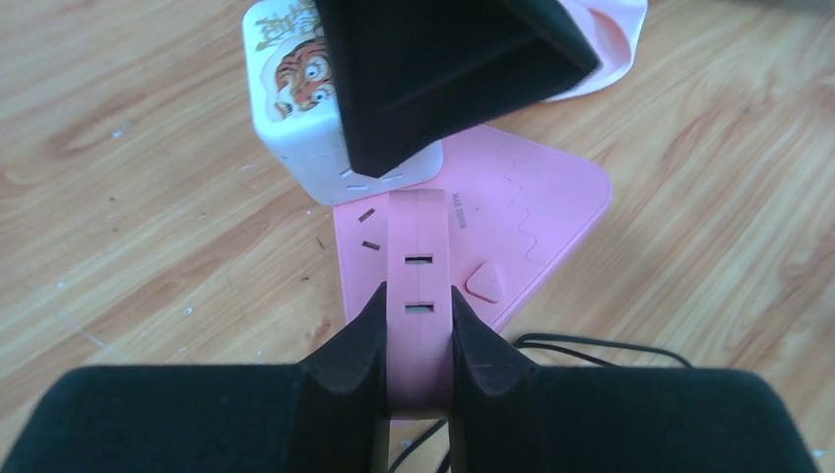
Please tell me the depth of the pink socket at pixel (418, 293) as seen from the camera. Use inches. 4.2in
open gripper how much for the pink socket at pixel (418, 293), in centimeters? 1.6cm
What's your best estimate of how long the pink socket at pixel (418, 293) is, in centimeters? 5.8cm
